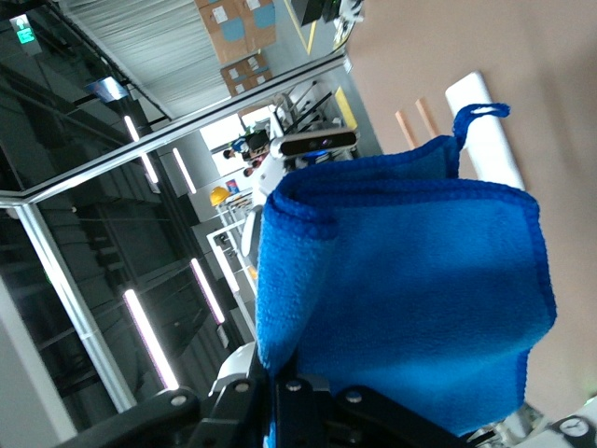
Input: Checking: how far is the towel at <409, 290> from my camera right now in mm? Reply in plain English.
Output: The towel at <409, 290> sits about 153 millimeters away.
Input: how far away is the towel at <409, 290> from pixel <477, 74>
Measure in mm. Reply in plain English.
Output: 644 millimeters or so.
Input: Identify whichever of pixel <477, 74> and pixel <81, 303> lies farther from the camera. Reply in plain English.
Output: I'd go with pixel <81, 303>.
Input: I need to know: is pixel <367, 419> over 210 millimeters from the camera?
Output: no
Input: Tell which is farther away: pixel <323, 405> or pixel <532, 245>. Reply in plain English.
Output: Pixel <532, 245> is further away.
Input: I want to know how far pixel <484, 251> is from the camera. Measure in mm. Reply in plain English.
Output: The depth is 156 millimeters.
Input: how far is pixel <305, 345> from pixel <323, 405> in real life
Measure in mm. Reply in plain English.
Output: Just about 37 millimeters.
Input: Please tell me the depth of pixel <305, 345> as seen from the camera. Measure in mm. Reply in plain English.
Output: It's 147 millimeters away.
